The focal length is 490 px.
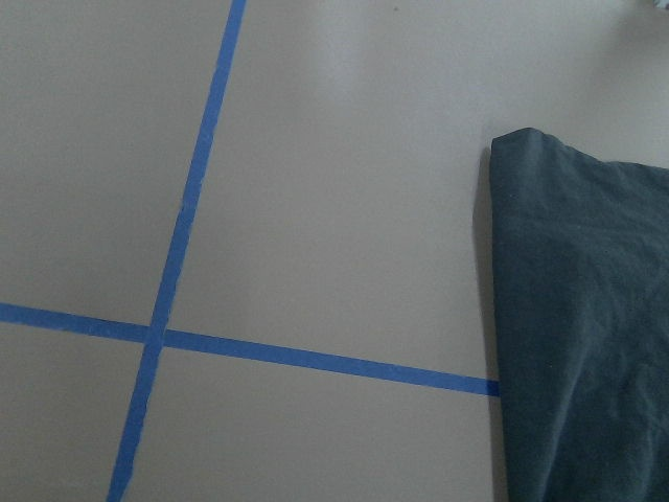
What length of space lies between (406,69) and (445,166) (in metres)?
0.084

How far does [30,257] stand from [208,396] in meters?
0.129

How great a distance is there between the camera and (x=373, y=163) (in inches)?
13.53

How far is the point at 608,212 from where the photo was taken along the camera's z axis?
37.0 centimetres

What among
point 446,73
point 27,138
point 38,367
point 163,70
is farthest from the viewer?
point 446,73

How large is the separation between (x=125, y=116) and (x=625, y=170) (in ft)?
1.229

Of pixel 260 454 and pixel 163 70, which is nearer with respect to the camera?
pixel 260 454

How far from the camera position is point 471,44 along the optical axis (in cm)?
39.6

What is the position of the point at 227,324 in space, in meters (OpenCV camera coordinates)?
(-0.064, 0.042, 0.290)

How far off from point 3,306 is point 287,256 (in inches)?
6.33

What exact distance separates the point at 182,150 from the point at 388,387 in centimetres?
20.0

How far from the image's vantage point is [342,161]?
0.339 meters

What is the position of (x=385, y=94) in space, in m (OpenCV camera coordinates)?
(0.037, -0.119, 0.363)

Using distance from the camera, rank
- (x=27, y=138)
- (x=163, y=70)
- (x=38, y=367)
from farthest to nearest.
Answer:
(x=163, y=70)
(x=27, y=138)
(x=38, y=367)

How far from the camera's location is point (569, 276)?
1.092 feet

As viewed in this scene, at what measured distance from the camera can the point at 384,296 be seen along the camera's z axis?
316 millimetres

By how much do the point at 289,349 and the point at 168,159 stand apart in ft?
0.469

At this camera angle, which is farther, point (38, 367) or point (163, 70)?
point (163, 70)

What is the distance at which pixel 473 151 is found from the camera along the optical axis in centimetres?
36.6

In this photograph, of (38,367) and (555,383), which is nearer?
(38,367)

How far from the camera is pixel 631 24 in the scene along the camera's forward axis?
0.445 m

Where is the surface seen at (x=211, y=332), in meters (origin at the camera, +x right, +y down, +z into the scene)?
(-0.073, 0.046, 0.287)

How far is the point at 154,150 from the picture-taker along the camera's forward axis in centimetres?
31.1
